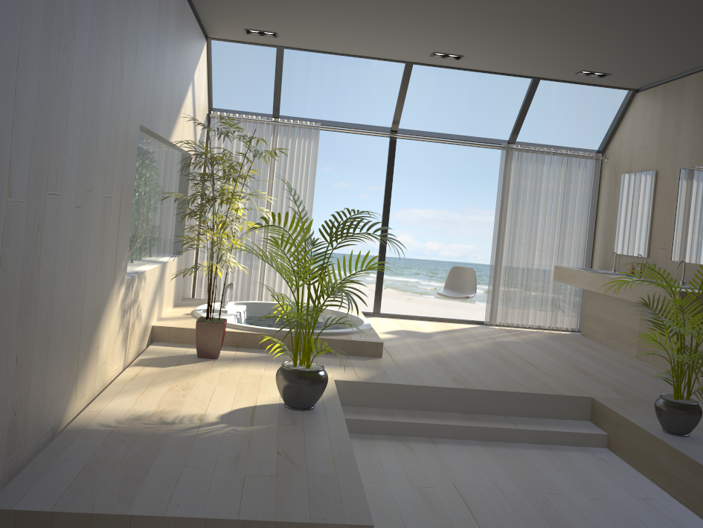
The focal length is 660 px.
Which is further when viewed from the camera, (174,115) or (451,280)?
(451,280)

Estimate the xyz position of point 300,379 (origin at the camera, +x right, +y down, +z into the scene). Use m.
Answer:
(-0.28, 0.63, 3.67)

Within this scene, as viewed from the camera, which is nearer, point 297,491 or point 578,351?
point 297,491

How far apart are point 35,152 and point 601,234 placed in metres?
6.51

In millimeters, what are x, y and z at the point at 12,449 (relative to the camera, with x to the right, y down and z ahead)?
(-1296, 706, 2576)

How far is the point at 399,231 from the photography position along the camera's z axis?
58.4 feet

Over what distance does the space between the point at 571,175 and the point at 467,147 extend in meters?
10.3

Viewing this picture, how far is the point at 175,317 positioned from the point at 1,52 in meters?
3.68

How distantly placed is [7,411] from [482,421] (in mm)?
2970

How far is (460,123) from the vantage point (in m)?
17.5

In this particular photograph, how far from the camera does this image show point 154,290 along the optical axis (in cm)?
510

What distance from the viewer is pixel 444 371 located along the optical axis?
16.6ft

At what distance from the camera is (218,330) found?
4.74m

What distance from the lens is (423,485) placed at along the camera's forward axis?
11.6 feet

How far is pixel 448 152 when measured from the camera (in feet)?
57.7

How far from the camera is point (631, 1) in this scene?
4.39 metres

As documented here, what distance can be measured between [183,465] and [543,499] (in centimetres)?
187

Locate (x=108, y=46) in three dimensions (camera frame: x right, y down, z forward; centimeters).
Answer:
(-121, -108, 324)

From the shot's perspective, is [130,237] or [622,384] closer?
[130,237]

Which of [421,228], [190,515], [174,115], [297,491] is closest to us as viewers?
[190,515]

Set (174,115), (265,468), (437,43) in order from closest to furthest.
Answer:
(265,468), (174,115), (437,43)

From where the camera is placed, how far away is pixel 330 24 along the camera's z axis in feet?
18.5

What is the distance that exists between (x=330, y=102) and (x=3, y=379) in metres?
15.7
